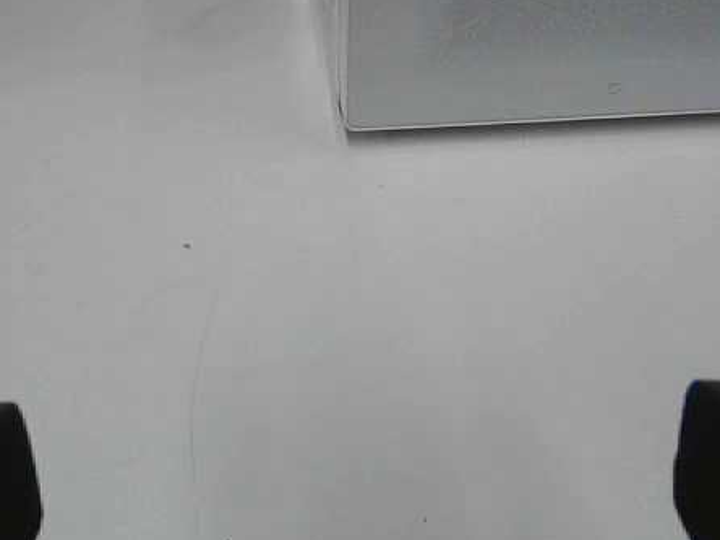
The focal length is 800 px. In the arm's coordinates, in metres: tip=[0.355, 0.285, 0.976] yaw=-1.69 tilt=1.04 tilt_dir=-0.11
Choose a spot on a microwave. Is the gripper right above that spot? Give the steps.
Microwave: pixel (604, 17)
Spot straight below the gripper: below the image
Offset right in the image ≈ 0.148 m
Offset up in the image ≈ 0.368 m
Image right, in the arm's axes = (cos(yaw), sin(yaw)) = (cos(-1.69), sin(-1.69)) = (-0.119, -0.993)
Image up, in the arm's axes = (-sin(yaw), cos(yaw)) = (0.993, -0.119)
Move = offset right × image right + offset up × image up = 0.148 × (-0.119, -0.993) + 0.368 × (0.993, -0.119) = (0.348, -0.191) m
New position = tip + move = (0.355, 0.285) + (0.348, -0.191) = (0.703, 0.094) m
Length of the move = √(0.348² + (-0.191)²) = 0.397 m
Lined up (within 0.02 m)? 0.397 ≥ 0.02, so no
